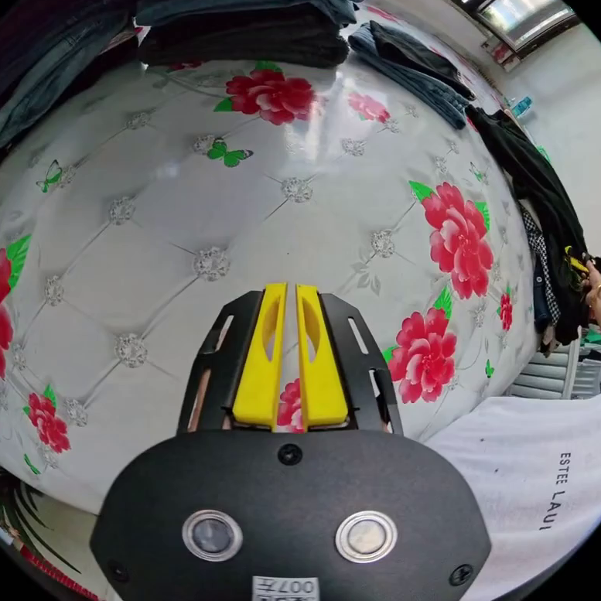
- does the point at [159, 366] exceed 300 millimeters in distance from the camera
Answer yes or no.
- no
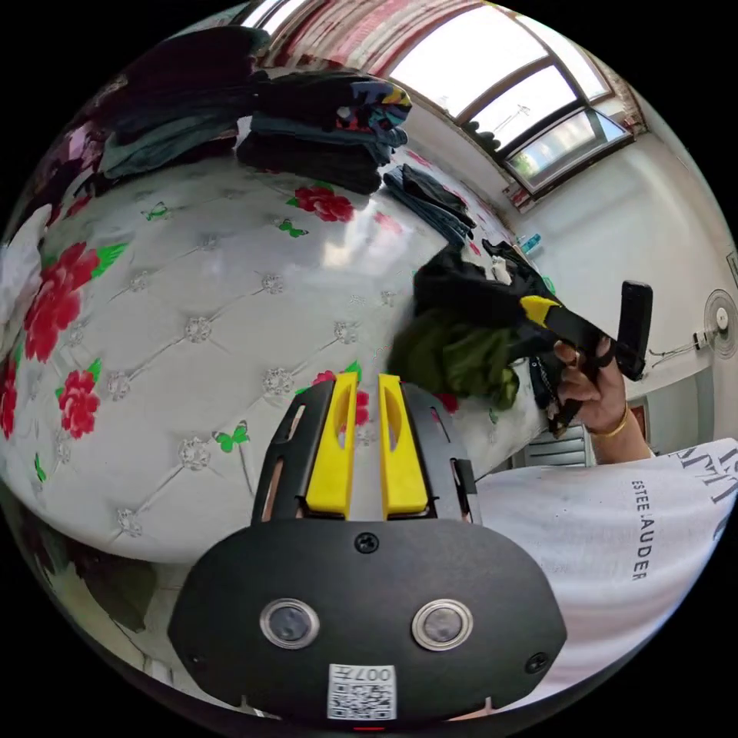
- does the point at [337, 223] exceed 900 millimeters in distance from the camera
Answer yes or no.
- no
